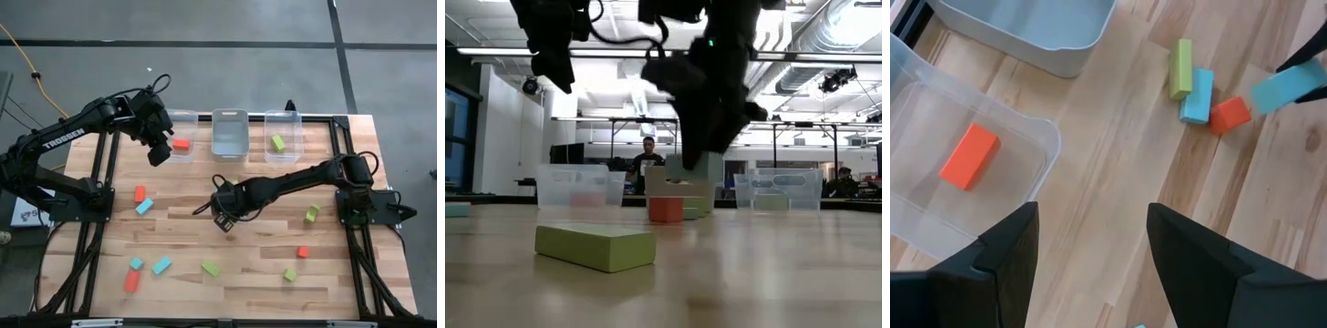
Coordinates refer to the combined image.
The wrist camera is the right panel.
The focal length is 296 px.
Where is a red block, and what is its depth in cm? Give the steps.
Pixel: (970, 156)
Opposite edges: (952, 184), (988, 131)
Apparent size = √((988 − 952)² + (184 − 131)²) = 64 px
Physical size ≈ 6.1 cm
Depth = focal length × physical size / apparent size = 296 × 6.1 / 64 = 28.2 cm
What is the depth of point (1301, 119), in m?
0.36
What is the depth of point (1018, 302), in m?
0.08
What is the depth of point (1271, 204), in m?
0.34
